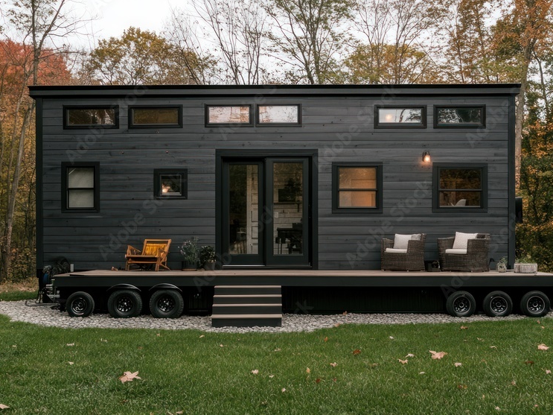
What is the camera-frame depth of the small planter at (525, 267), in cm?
791.4
